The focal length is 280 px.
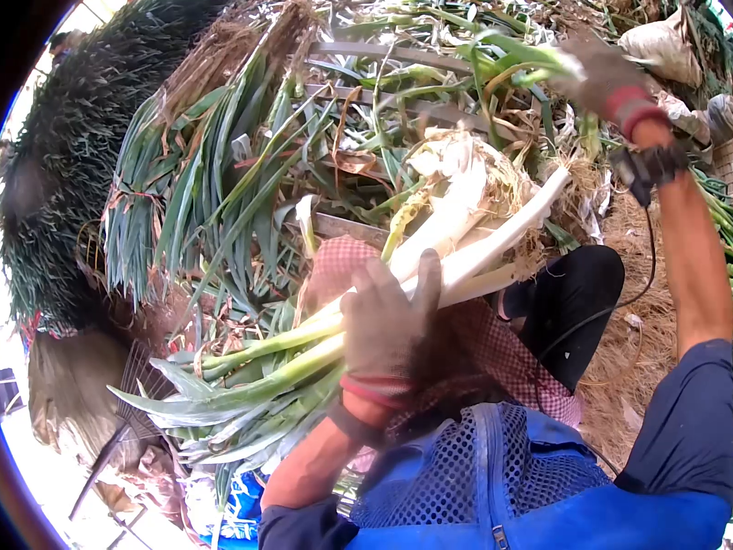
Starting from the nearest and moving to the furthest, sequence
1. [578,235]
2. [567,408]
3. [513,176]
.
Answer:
[513,176], [567,408], [578,235]

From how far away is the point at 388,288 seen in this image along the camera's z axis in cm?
28.2

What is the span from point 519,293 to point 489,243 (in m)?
0.376

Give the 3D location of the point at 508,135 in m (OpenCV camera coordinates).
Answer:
(0.298, -0.308, 0.497)

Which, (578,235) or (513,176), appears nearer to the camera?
(513,176)

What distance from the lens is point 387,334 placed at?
263 millimetres

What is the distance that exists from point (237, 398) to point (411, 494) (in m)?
0.209

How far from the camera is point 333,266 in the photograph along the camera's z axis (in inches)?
13.99

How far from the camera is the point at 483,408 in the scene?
0.730ft

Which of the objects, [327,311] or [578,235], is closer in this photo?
[327,311]

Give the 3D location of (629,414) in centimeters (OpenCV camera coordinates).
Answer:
(61.5, 34.3, 38.2)

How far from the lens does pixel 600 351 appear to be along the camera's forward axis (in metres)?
0.593

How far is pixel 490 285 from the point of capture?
30.1cm

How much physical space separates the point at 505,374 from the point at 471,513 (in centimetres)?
27.5

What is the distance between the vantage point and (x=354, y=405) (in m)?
0.257

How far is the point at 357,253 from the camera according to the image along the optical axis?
0.356 m

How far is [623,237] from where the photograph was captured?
59.3 centimetres

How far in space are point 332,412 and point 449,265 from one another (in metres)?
0.196

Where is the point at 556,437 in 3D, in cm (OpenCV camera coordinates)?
(19.8, 17.8, 21.1)

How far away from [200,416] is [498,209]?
1.467ft

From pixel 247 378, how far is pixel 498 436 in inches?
12.42

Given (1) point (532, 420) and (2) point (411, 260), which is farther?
(2) point (411, 260)

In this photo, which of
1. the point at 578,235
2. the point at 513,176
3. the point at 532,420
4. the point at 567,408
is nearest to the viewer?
the point at 532,420
